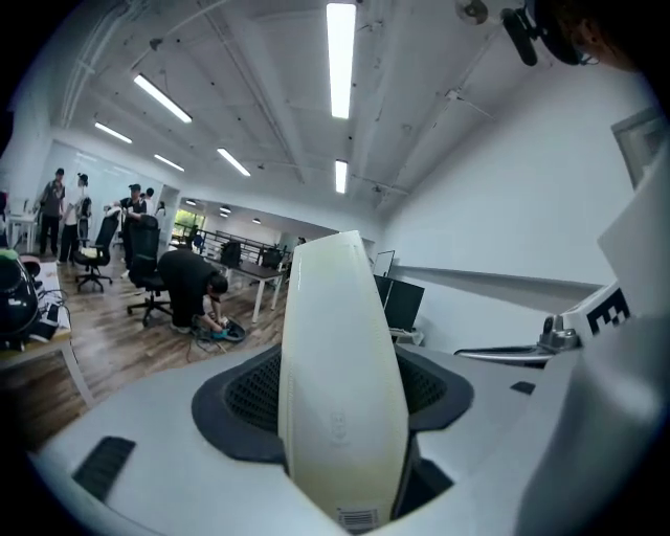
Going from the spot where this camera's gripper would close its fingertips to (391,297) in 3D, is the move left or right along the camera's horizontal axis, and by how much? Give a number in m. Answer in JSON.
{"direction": "right", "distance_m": 0.534}

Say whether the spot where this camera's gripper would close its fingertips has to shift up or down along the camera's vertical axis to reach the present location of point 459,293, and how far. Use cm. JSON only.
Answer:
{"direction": "down", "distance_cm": 20.6}

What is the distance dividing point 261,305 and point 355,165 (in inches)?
133.40

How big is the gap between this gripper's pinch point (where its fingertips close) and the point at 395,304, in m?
1.517

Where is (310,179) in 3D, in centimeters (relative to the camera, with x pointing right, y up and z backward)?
(-73.4, 257.7, -430.3)

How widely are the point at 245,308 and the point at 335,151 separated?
3.524 m

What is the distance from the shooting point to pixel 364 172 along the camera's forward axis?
3090 millimetres

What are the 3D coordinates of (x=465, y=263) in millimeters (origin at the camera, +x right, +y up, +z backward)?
(1127, 29, -1150)

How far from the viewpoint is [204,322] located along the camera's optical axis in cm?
152.3

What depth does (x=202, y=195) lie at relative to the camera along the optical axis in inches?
174.54

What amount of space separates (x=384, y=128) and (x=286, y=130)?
1.868 metres

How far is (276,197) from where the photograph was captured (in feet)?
14.952

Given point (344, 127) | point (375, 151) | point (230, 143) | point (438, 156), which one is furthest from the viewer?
point (230, 143)

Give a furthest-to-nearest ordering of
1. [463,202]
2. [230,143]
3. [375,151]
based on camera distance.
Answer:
1. [230,143]
2. [375,151]
3. [463,202]

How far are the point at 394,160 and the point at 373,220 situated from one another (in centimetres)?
213.0

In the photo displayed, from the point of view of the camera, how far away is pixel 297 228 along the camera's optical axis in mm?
5356

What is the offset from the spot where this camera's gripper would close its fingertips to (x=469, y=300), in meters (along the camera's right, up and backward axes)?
(1.169, -0.248, -1.021)

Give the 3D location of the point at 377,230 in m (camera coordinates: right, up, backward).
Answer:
(1.238, 1.057, -4.510)

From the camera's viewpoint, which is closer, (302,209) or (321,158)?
(321,158)

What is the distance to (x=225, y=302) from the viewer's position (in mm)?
2465

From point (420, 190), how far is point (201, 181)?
275.34 inches

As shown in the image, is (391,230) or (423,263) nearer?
(423,263)

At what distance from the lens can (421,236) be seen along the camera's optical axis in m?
2.125

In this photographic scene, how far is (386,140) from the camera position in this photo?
206.4cm

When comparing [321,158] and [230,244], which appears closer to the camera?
[230,244]

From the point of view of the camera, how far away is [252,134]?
278.4cm

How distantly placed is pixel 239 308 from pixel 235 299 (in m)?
0.373
